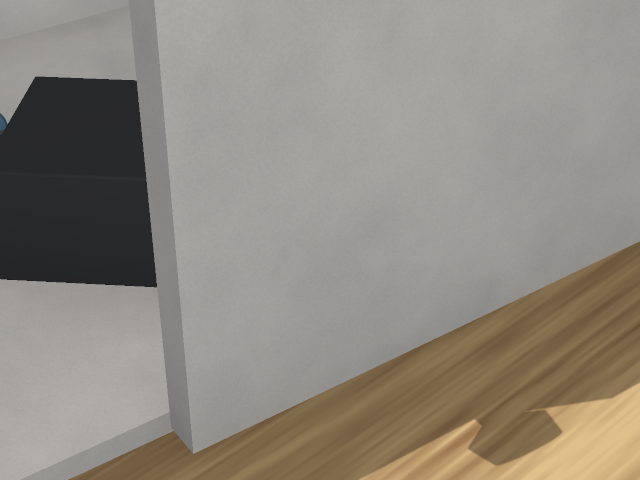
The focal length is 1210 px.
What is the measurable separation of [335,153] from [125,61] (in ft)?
0.837

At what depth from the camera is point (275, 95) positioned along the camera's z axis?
322 mm

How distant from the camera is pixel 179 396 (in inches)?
14.41

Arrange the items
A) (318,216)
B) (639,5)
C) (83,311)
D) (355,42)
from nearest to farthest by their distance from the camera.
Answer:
(355,42)
(318,216)
(639,5)
(83,311)

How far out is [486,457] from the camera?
1.234ft

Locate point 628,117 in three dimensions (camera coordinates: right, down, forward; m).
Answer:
(0.107, -0.043, 0.421)

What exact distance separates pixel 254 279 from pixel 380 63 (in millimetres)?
72

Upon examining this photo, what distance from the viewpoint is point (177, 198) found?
12.59 inches

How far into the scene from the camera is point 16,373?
395 millimetres

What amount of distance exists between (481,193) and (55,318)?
152 millimetres

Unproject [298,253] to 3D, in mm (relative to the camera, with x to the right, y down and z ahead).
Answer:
(-6, 4, 357)

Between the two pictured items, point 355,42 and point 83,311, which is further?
point 83,311

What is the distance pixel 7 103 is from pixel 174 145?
0.836ft

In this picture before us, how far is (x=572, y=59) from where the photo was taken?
38.7 cm

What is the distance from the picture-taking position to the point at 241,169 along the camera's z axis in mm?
328

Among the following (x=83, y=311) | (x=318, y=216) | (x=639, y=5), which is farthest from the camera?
(x=83, y=311)

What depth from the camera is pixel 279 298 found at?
0.362 meters

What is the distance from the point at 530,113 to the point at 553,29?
0.093 feet

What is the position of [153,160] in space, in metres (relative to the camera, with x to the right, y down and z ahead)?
(-0.044, -0.021, 0.320)

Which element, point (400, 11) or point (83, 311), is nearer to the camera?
point (400, 11)

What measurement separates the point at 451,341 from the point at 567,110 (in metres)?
0.089

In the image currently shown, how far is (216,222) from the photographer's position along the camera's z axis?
1.089 feet
